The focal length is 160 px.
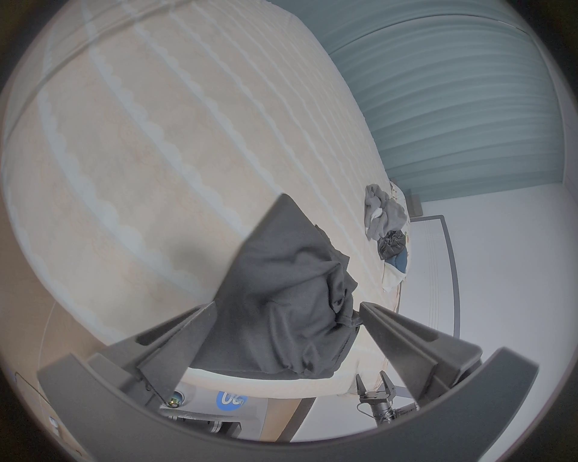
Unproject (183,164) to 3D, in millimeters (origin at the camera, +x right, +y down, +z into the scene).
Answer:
(-97, -62, 122)

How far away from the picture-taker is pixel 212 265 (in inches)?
5.35

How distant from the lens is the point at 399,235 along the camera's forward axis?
0.582 m

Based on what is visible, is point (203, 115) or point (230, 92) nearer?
point (203, 115)

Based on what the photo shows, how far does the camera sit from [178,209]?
0.386 feet

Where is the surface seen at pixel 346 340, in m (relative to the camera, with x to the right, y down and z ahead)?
(0.107, 0.199, 0.240)

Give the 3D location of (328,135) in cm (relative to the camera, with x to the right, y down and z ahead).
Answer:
(10.5, -24.6, 35.3)

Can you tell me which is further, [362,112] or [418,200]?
[418,200]

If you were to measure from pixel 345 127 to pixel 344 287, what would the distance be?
524 mm

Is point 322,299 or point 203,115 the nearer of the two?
point 203,115

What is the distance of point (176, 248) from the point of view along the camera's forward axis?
0.114 meters

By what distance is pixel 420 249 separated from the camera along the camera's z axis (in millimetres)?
1050

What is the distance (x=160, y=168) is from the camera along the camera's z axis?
106 mm

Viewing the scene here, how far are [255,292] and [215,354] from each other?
0.071 metres

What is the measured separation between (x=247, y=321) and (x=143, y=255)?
10.9 centimetres

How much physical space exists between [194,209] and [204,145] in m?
0.070

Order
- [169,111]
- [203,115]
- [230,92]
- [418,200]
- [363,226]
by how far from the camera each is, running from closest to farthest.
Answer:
[169,111] → [203,115] → [230,92] → [363,226] → [418,200]

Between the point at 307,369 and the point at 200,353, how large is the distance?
14.5 centimetres

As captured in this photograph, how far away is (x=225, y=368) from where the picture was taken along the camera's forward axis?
114 millimetres

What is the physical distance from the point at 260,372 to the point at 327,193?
308 mm

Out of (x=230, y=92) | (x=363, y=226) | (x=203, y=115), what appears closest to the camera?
(x=203, y=115)

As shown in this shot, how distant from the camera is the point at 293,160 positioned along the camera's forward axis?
237 millimetres

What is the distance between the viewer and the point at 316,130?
30.8 cm
